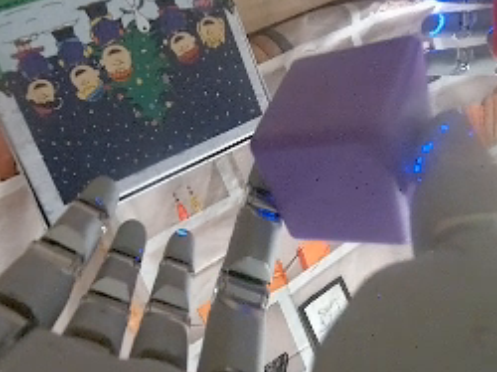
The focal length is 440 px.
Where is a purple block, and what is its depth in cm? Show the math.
Location: (344, 118)
Edges: (253, 139), (418, 139)
Size in pixels = 418 - 253 = 165 px
True size: about 4.3 cm
Distance from the camera = focal length * true size / size in pixels = 440 * 4.3 / 165 = 11.5 cm
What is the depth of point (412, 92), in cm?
11.7
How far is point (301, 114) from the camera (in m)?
0.124
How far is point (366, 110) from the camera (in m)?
0.113
